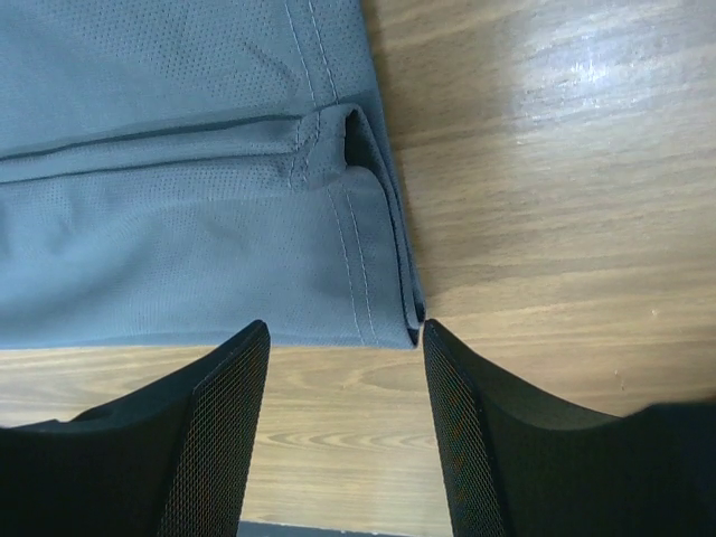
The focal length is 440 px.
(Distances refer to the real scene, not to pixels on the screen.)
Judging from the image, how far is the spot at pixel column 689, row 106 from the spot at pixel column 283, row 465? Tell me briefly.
I get 32.0 cm.

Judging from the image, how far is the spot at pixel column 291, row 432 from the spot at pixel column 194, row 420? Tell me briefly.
I get 21.7 cm.

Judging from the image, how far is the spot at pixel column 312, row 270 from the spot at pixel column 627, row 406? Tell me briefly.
I get 16.7 cm.

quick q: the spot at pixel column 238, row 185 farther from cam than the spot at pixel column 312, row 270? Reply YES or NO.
NO.

